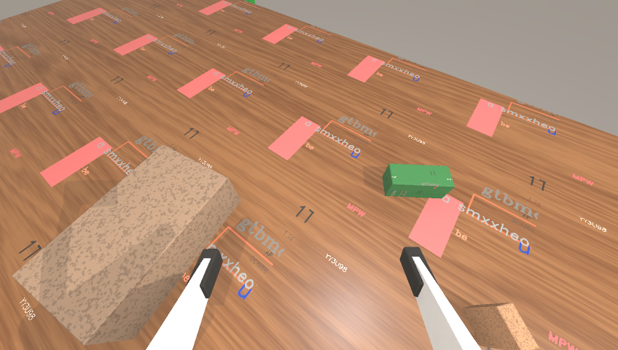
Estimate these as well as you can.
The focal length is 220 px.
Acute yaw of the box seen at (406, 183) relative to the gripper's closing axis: 3 deg
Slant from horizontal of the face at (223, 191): 90 deg
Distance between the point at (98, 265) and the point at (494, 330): 14.2 inches
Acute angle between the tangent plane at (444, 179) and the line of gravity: 90 deg
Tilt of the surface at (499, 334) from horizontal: 90 deg
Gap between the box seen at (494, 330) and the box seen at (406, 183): 4.9 inches
